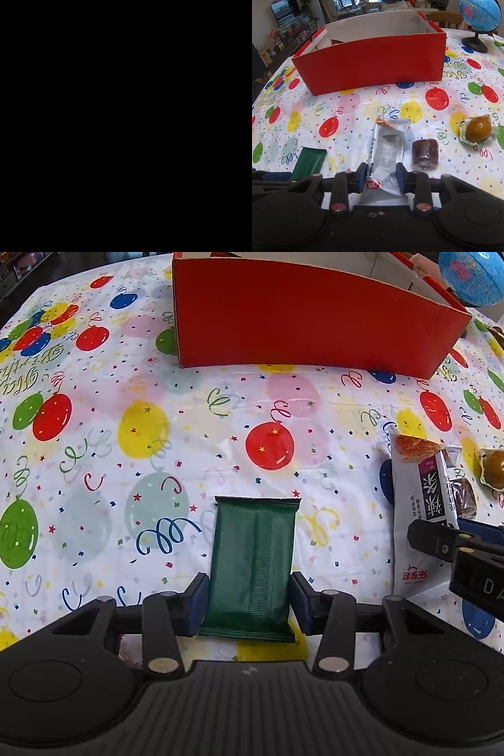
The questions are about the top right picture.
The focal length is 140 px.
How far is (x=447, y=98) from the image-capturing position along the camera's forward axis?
0.234 m

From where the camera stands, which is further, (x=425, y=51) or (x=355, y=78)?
(x=355, y=78)

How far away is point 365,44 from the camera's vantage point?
0.197 metres

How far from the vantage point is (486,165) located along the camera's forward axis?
15.7 cm

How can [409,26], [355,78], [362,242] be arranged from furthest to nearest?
[409,26] > [355,78] > [362,242]

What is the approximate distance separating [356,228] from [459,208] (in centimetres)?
4.4

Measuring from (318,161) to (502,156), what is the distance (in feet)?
0.921

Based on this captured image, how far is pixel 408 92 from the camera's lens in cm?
25.4

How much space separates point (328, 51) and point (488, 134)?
0.901 feet

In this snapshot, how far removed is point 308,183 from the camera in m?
0.079

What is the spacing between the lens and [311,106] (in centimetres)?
28.0

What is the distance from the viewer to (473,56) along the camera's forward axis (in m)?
0.305

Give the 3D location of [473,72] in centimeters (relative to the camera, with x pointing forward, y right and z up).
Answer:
(26.7, 21.9, 12.6)

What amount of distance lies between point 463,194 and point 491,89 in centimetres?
28.8

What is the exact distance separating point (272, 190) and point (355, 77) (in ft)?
0.748

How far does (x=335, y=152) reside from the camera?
21.1cm

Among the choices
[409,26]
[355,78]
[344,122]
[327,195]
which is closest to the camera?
[327,195]

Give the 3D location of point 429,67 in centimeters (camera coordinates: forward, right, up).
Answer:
(23.4, 9.2, 10.7)

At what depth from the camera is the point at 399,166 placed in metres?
0.119

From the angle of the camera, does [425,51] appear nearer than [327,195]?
No

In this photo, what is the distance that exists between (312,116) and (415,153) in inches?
8.03

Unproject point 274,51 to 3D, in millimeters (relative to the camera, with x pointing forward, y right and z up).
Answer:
(2000, -2021, 1468)
